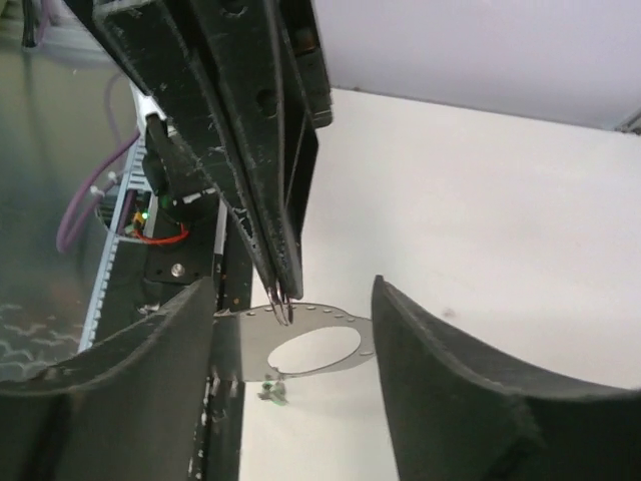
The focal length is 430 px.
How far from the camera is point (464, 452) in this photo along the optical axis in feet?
0.23

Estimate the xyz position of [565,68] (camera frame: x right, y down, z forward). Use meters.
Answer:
(0.402, -0.283, 0.729)

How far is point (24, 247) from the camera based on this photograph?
0.44 meters

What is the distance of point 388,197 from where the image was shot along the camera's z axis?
58.9 centimetres

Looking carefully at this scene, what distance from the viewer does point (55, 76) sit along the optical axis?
56.5 cm

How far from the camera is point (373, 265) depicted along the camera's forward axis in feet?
1.75

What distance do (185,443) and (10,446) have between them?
6.8 centimetres

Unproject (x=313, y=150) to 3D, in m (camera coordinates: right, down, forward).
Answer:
(-0.003, -0.042, 0.203)

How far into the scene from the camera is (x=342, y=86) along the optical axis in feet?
2.47

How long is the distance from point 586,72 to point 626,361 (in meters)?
0.47

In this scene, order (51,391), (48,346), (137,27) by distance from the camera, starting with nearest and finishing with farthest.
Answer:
(51,391) → (137,27) → (48,346)

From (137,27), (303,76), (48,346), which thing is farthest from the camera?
(48,346)

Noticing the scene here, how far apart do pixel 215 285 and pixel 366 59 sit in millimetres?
454

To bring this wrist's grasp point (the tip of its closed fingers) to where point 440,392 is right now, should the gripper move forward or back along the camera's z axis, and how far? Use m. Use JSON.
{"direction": "back", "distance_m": 0.069}

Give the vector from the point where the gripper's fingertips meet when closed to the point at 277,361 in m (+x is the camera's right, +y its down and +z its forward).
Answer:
(-0.035, 0.108, 0.297)

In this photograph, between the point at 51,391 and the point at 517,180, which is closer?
the point at 51,391

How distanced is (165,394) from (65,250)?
0.43 meters

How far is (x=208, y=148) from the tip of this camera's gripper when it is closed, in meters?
0.06

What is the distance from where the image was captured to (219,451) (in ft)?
1.31

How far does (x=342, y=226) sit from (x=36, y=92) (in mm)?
439

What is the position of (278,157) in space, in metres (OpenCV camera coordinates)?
(-0.015, -0.029, 0.152)

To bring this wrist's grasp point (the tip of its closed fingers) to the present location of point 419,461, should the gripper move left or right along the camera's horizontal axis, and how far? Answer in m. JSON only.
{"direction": "right", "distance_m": 0.031}

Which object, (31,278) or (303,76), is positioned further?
(31,278)

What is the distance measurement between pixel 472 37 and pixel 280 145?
25.29 inches

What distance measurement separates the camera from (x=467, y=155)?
2.179ft

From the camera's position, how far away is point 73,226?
1.517 ft

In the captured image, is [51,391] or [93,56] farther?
[93,56]
